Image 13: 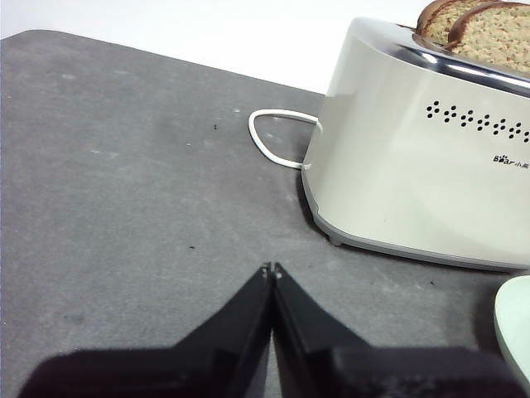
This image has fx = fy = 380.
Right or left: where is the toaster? Right.
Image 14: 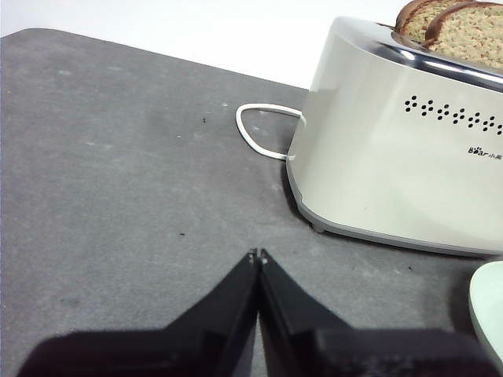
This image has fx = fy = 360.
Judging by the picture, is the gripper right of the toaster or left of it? Left.
